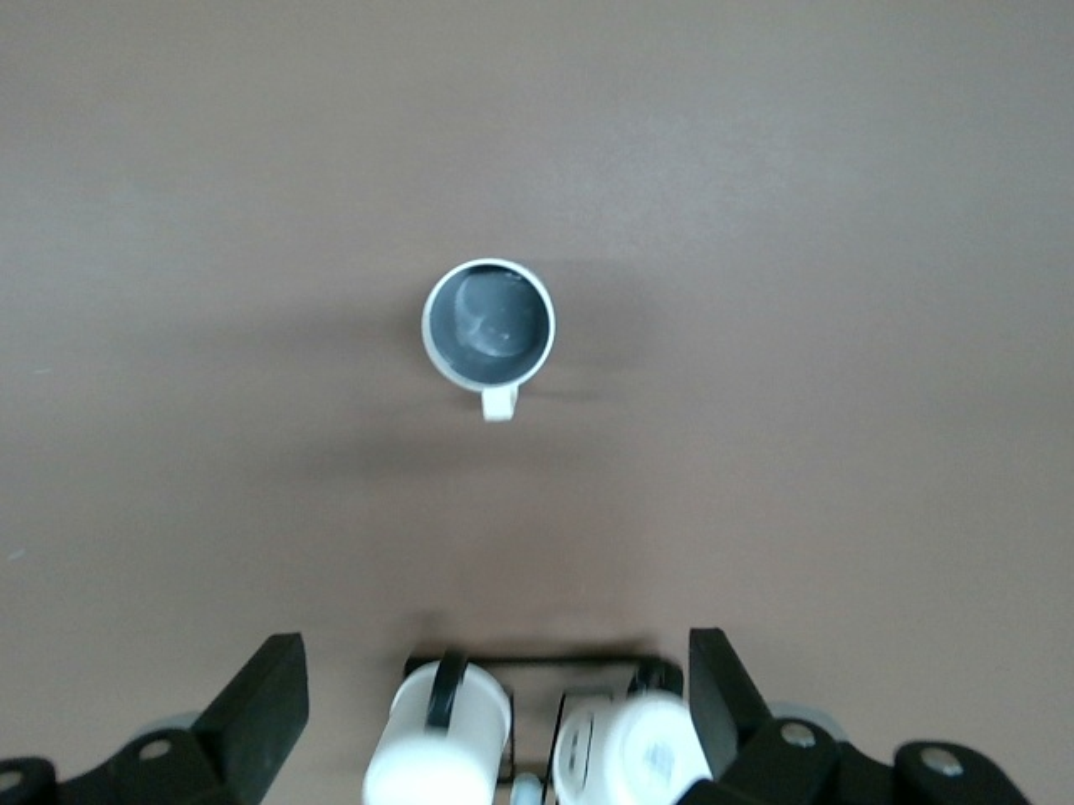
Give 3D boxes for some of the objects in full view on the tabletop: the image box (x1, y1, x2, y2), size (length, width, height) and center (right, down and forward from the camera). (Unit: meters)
- white mug: [421, 258, 555, 421]; [0.097, 0.085, 0.073]; [-0.031, -0.054, 0.464] m

